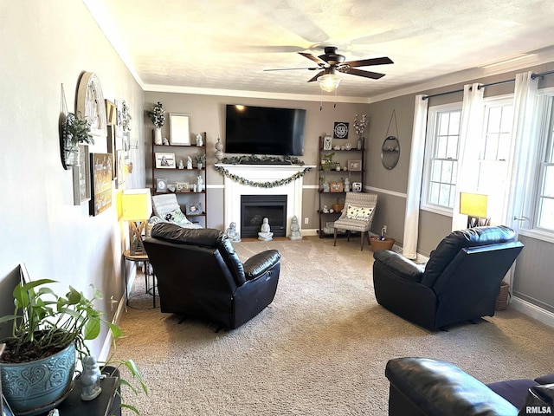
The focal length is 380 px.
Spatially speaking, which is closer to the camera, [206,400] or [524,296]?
[206,400]

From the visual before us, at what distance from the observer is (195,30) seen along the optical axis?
10.4 feet

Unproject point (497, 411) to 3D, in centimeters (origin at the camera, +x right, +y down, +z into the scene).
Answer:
(74, 69, 127)

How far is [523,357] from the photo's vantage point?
9.70 feet

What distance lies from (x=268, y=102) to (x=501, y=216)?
13.4 feet

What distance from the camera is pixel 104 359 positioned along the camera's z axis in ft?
9.14

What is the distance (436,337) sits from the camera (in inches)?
128

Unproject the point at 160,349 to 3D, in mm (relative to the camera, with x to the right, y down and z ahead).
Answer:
(-918, 1116, 2973)

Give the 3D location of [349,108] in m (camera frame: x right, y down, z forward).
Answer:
(1.34, -1.83, 6.97)

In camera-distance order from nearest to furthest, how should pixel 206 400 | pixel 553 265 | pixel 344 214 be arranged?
pixel 206 400 → pixel 553 265 → pixel 344 214

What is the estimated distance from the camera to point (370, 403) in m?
2.37

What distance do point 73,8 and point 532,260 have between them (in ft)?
14.5

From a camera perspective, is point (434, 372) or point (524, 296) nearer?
point (434, 372)

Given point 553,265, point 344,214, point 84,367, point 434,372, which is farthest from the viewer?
point 344,214

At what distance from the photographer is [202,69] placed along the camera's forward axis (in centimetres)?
476

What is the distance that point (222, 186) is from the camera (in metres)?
6.59

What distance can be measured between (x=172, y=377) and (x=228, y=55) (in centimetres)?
312

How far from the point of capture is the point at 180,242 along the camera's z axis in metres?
3.04

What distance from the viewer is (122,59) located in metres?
3.94

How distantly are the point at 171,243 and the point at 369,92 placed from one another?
4.62 m

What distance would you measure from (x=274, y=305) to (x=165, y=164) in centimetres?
344

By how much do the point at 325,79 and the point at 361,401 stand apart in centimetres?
282

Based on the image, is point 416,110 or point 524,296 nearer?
point 524,296
